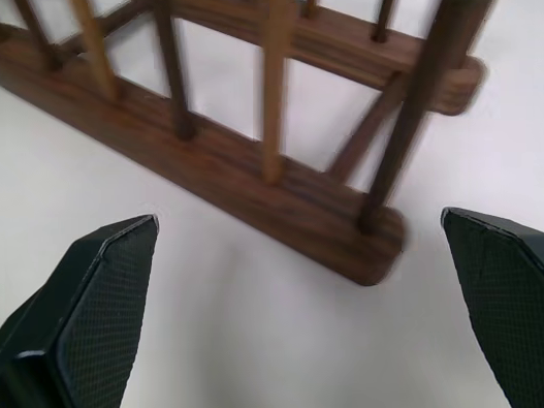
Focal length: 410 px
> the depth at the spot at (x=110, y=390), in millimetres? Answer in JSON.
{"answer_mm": 72}
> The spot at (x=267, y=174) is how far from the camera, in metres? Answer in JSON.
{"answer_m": 0.143}
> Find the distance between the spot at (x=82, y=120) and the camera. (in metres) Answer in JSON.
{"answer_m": 0.179}
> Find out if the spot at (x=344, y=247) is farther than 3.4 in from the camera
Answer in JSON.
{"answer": true}
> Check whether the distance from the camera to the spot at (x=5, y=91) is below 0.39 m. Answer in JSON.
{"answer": true}
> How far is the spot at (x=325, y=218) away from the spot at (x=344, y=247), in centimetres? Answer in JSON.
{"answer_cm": 1.2}
